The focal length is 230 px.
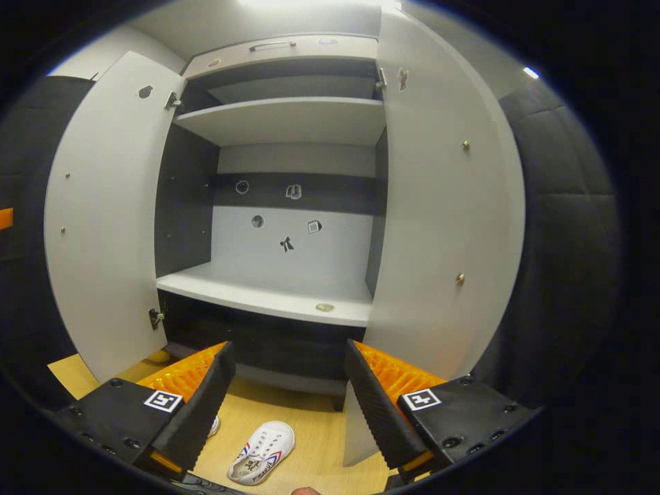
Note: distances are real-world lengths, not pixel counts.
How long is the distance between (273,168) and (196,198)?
0.25m

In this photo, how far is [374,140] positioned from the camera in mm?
521

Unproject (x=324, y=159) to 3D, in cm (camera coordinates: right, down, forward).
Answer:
(-0.6, -28.8, 59.4)

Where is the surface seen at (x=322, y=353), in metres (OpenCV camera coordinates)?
(-0.010, 0.309, 0.508)

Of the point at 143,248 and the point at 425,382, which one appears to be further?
the point at 143,248

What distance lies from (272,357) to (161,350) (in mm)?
291

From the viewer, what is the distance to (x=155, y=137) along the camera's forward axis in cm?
30.7

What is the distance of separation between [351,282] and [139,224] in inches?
21.70

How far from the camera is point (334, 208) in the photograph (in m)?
0.61

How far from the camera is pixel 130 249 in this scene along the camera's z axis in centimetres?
29.9

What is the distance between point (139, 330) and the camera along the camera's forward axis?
30.6cm

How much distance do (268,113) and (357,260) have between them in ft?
1.62

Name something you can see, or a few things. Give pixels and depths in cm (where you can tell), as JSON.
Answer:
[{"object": "shoe cabinet", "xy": [289, 289], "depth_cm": 49.4}, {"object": "white shoe", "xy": [261, 452]}, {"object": "floor", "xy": [316, 440]}]

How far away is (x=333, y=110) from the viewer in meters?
0.37

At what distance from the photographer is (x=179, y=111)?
1.115 feet

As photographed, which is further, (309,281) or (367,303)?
(309,281)

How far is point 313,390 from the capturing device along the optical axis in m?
0.36
